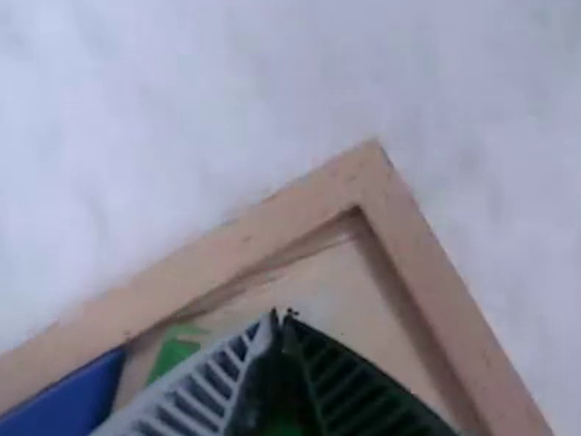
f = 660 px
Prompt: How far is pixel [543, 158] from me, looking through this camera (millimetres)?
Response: 129 millimetres

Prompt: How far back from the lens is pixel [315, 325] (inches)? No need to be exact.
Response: 5 inches

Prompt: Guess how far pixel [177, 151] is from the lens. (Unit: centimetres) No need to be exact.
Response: 13 centimetres

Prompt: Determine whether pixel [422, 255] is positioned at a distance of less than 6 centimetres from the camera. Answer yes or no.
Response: No

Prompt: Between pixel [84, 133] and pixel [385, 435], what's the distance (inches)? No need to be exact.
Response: 3 inches

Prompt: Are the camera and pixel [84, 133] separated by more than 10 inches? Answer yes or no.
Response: No

